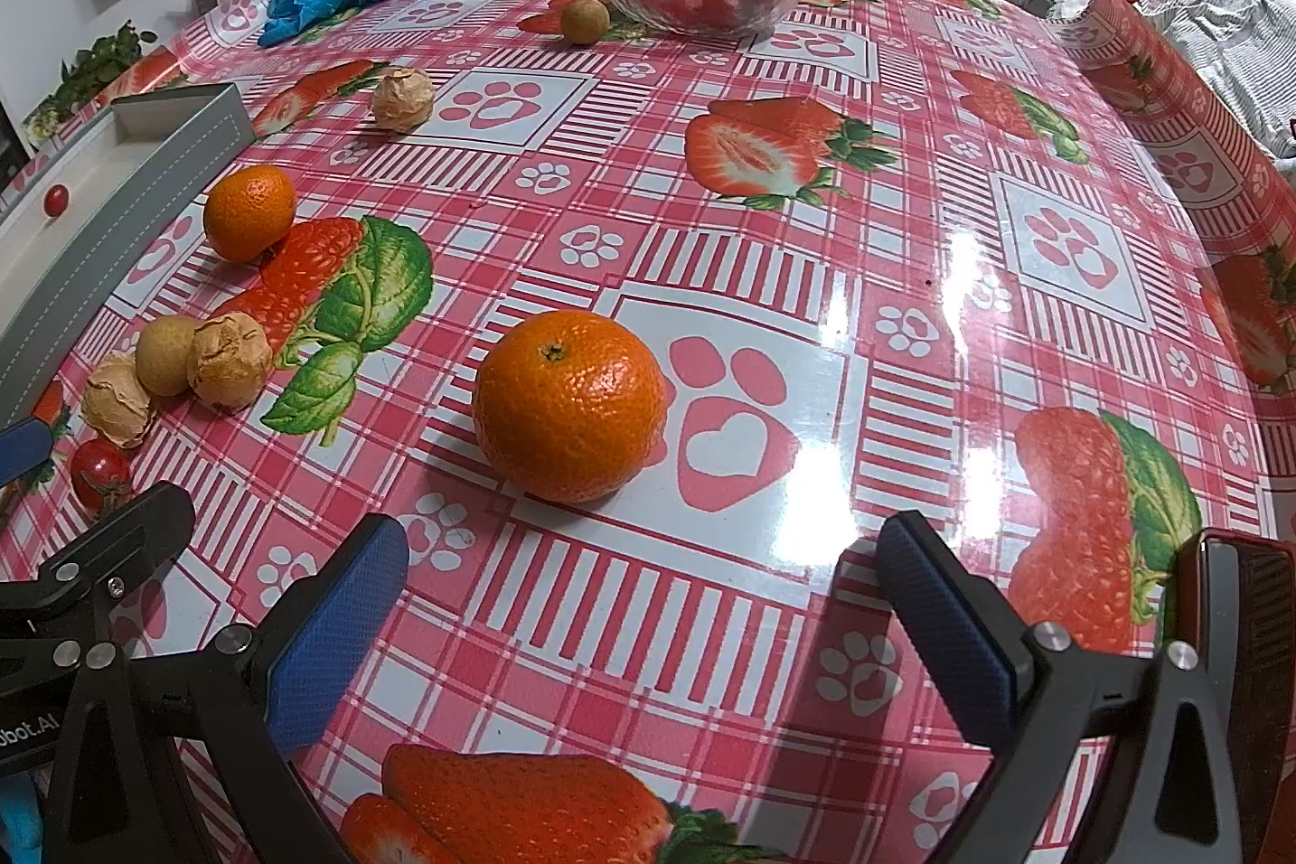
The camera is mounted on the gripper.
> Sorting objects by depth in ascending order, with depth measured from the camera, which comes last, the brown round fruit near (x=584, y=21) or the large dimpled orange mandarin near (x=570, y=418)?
the brown round fruit
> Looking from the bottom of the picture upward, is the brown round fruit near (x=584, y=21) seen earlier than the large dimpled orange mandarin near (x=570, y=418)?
no
